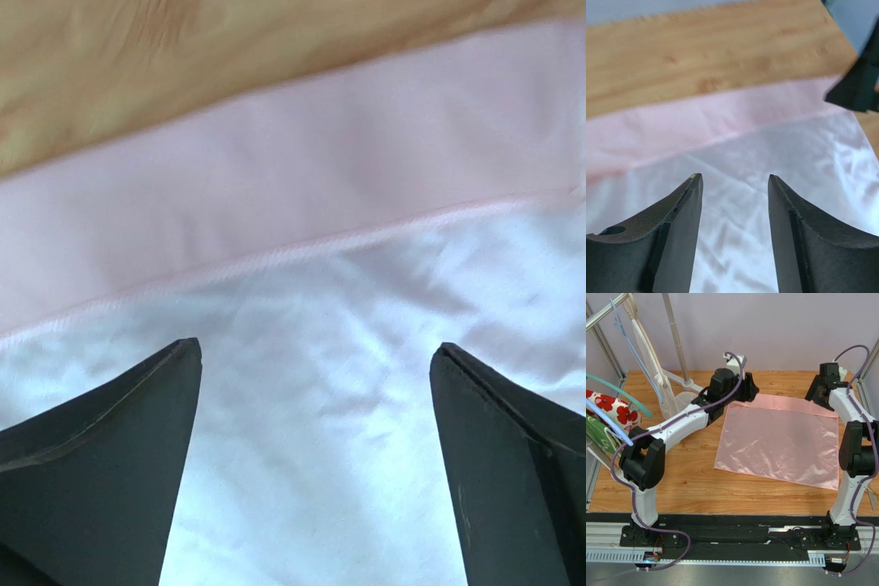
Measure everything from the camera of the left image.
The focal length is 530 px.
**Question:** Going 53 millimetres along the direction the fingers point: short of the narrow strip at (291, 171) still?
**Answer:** Yes.

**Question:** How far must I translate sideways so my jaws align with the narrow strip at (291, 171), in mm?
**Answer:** 10 millimetres to the left.

